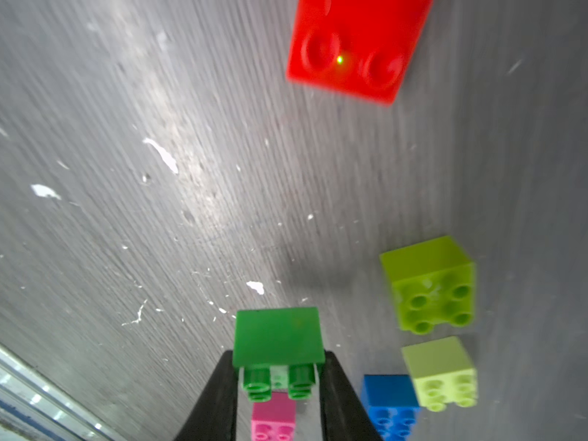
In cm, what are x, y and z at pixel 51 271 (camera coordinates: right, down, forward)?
(-13.3, 2.6, 13.0)

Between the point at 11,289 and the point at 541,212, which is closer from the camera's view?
the point at 541,212

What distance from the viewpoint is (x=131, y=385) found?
7.39 inches

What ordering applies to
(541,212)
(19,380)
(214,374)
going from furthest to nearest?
(19,380)
(541,212)
(214,374)

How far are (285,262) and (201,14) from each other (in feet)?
0.314

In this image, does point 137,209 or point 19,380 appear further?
point 19,380

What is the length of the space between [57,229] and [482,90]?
0.187 metres

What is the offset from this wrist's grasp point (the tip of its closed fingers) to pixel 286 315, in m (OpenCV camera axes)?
(-0.001, -0.017, 0.001)

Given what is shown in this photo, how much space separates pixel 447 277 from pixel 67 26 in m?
0.159

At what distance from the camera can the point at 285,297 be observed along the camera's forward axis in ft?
0.448

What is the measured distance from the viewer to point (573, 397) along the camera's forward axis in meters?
0.182

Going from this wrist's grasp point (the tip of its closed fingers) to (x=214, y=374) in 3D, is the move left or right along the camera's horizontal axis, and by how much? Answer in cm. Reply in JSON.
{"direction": "left", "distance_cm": 2.3}

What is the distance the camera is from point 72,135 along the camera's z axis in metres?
0.094

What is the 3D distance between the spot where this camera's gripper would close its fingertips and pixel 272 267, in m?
0.043

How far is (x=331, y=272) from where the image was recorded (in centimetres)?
12.7

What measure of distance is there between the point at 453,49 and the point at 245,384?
123mm

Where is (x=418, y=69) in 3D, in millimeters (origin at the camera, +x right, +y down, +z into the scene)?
(41, -46, 83)

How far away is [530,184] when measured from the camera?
10.3 cm

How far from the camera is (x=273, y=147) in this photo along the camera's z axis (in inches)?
3.78

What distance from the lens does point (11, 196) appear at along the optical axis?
108 mm

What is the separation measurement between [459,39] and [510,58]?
0.060 feet

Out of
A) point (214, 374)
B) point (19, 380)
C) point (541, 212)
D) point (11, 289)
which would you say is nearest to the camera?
point (214, 374)

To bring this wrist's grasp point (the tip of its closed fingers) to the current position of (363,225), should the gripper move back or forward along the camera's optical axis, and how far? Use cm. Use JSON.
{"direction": "forward", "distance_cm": 1.8}

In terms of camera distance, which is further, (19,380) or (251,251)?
(19,380)

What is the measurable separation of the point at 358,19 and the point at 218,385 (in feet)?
0.337

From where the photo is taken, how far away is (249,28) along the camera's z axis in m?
0.078

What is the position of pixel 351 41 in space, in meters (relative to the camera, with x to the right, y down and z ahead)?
(0.015, -0.043, 0.065)
